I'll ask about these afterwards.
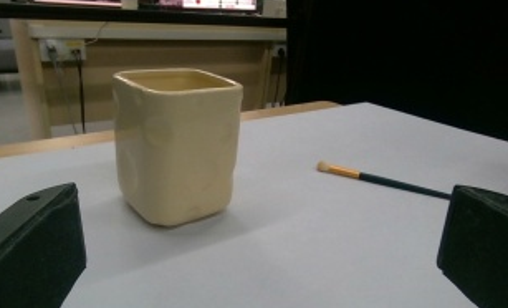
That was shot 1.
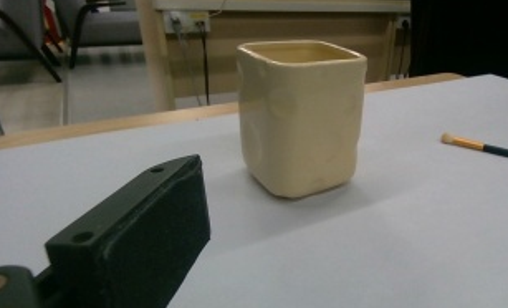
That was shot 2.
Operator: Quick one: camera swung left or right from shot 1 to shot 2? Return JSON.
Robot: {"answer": "left"}
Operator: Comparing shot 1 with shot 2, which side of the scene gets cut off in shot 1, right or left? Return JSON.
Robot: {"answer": "left"}
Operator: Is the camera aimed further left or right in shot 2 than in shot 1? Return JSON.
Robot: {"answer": "left"}
